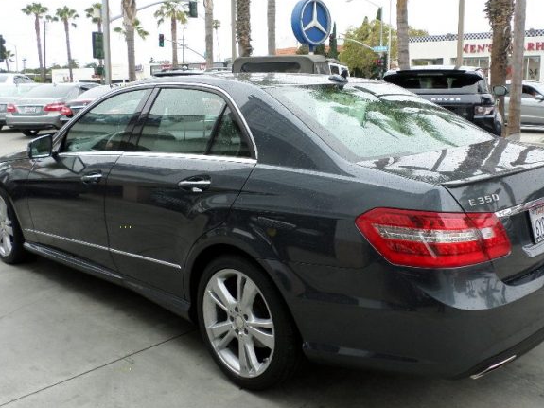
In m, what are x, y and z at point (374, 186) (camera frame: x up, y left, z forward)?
(0.07, -0.43, 2.60)

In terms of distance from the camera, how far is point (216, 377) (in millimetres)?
3365

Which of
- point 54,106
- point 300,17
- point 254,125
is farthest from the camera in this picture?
point 54,106

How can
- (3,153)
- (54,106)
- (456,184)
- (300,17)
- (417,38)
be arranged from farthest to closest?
(417,38) > (54,106) > (3,153) > (300,17) > (456,184)

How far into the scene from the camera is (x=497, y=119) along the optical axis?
971 centimetres

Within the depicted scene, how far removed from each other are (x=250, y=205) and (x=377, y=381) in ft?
3.79

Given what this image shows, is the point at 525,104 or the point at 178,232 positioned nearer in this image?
the point at 178,232

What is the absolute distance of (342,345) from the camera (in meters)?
2.70

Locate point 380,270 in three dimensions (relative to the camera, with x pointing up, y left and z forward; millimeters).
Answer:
(-265, -436, 2509)

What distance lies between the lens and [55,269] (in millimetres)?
5216

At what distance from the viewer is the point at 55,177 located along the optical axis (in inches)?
174

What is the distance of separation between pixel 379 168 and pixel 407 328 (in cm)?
69

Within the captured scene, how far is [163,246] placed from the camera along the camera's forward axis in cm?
351

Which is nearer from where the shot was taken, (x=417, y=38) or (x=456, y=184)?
(x=456, y=184)

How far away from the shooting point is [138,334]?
155 inches

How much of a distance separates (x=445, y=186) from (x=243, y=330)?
125 cm

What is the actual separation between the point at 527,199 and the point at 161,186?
190 centimetres

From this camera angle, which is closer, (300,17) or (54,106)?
(300,17)

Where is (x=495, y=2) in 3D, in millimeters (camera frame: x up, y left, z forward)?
(5042, -5584, 15271)

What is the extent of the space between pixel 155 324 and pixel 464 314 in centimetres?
226

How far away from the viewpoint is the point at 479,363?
8.24 ft

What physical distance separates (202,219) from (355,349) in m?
1.03

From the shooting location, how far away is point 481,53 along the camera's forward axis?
145 ft
